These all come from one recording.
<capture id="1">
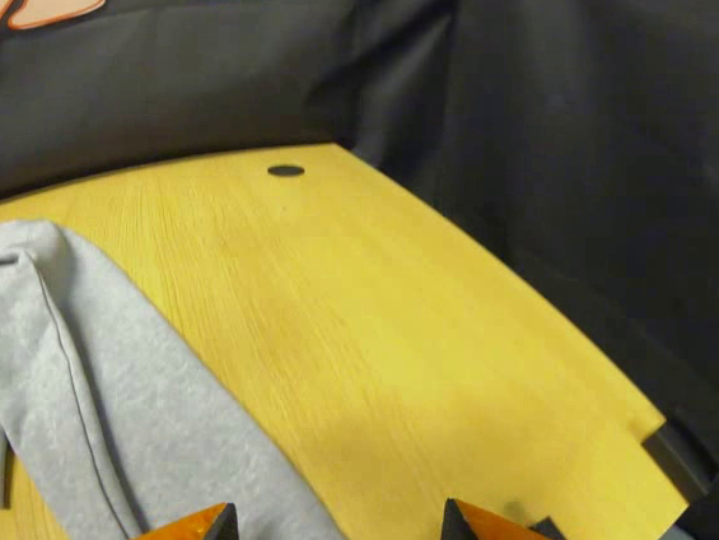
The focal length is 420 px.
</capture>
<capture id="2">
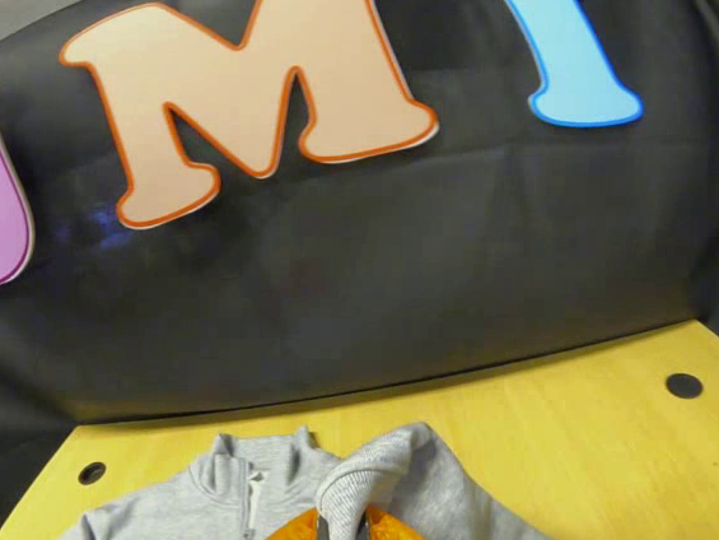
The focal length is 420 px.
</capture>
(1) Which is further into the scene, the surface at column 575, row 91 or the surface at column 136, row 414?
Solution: surface at column 136, row 414
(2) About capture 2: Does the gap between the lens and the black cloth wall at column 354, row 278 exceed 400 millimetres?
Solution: Yes.
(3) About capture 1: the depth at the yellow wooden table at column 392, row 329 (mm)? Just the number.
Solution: 331
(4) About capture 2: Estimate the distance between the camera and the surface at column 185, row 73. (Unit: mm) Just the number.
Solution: 386
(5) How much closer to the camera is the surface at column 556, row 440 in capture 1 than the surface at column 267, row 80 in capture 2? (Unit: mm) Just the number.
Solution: 161
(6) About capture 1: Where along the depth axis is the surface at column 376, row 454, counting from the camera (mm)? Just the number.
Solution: 226
